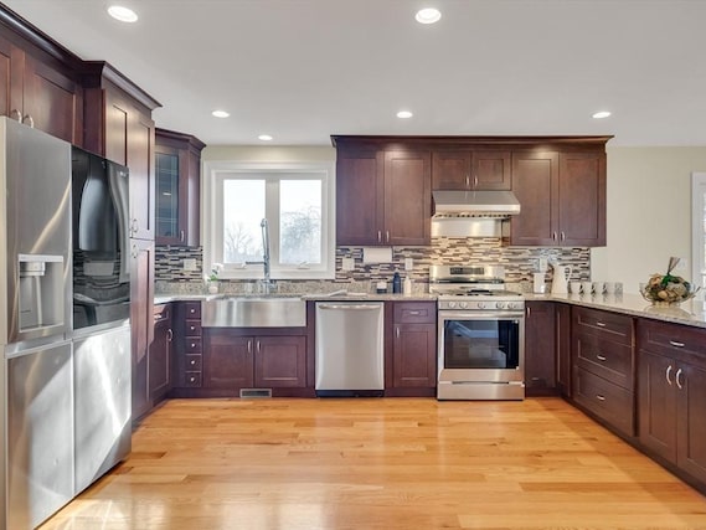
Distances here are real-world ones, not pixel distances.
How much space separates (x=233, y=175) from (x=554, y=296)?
334cm

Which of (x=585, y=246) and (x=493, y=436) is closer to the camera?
(x=493, y=436)

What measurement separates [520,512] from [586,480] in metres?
0.54

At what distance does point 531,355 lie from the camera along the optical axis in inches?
142

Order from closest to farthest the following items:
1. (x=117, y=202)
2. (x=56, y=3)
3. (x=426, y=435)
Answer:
(x=56, y=3)
(x=117, y=202)
(x=426, y=435)

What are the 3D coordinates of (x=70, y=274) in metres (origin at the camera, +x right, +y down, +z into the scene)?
(-1.33, 0.05, 2.00)

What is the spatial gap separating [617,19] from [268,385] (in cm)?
351

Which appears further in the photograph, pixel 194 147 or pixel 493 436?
pixel 194 147

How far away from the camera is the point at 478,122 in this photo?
11.4 feet

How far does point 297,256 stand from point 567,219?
271cm

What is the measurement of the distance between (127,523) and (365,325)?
215cm

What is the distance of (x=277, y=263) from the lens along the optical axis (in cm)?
428

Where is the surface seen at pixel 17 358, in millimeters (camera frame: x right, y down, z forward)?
(-1355, 377, 1728)

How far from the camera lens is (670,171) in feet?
13.5

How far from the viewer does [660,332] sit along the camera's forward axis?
7.43 feet

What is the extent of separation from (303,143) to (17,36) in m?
2.32

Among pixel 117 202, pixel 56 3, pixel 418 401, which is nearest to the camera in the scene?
pixel 56 3

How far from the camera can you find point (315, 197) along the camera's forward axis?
169 inches

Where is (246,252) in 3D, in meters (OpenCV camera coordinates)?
(-1.09, -0.13, 4.30)

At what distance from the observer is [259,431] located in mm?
2938

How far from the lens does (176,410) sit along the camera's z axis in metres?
3.40

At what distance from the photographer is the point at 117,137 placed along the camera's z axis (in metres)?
2.78

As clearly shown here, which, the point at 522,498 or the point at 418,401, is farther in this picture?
the point at 418,401
